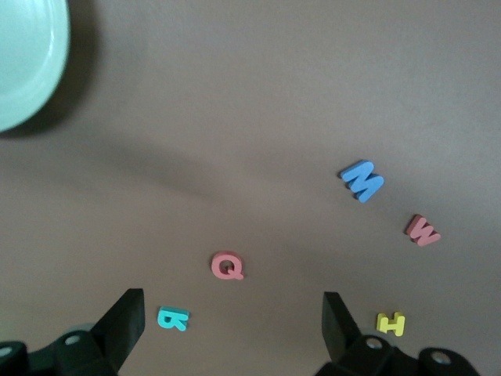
Input: Is the pink letter @ <232, 272>'s width under 20 millimeters?
Output: No
Input: width check, the blue zigzag letter @ <364, 183> vs 66 millimeters: is it wider
Output: No
Input: Range to the blue zigzag letter @ <364, 183>, in mm? Leave out the unit.
Output: 300
